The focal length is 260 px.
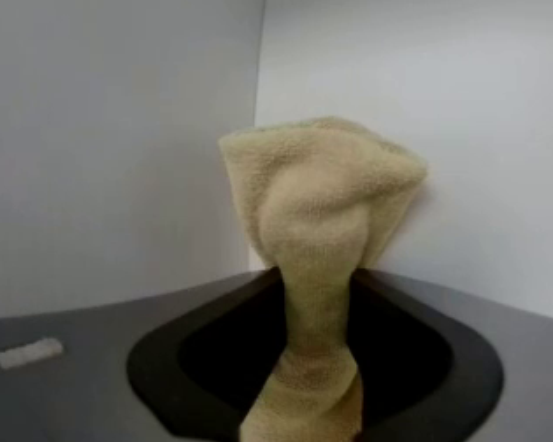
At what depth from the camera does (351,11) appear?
0.098m

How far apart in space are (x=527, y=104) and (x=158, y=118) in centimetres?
14.7

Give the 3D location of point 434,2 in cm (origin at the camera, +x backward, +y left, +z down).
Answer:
(-7.4, -6.6, -9.1)

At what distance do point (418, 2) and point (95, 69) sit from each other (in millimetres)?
135

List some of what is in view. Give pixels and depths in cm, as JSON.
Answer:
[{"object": "beige terry cloth", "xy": [316, 200], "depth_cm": 9.4}]

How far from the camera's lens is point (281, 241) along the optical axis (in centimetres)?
10.4

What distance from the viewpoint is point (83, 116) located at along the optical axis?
7.8cm

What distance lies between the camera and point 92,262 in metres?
0.092

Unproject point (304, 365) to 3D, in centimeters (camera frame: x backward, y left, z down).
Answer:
(-11.8, -1.1, 6.5)

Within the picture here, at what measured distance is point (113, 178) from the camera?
9.2 cm

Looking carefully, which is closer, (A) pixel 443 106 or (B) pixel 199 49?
(A) pixel 443 106

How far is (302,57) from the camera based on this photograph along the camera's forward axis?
0.119 meters

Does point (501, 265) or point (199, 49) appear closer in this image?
point (501, 265)

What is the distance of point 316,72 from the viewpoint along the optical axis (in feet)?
0.380

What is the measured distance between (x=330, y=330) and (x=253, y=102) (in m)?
0.121

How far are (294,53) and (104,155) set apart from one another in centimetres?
10.3

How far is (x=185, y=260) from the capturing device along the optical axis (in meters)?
0.127

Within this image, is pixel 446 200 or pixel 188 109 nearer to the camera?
pixel 446 200
